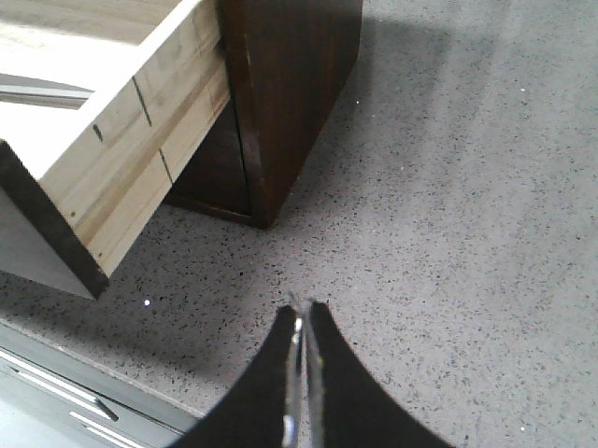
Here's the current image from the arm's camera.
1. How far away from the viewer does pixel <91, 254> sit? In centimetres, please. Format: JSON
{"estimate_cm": 17.3}
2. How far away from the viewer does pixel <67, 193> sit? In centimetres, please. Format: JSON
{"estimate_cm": 15.6}
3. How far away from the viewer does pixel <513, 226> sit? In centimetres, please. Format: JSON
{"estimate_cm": 33.4}
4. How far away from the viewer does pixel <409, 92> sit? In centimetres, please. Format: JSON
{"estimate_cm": 44.7}
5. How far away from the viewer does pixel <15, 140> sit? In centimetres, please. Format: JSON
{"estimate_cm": 24.2}
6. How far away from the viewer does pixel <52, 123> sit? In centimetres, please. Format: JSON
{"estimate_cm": 24.9}
